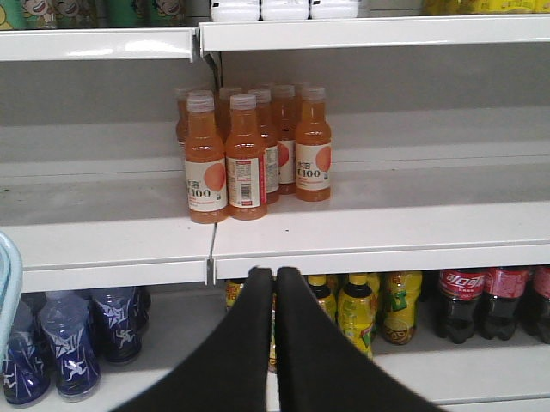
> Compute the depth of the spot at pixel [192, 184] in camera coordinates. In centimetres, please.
66.2 cm
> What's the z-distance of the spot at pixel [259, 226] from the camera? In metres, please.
0.672 m
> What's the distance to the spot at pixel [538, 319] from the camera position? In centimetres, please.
82.1 cm
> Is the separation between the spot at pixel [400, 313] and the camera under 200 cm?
Yep
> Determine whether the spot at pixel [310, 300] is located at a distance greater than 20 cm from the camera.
Nope
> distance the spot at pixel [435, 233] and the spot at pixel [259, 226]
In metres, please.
0.266 m
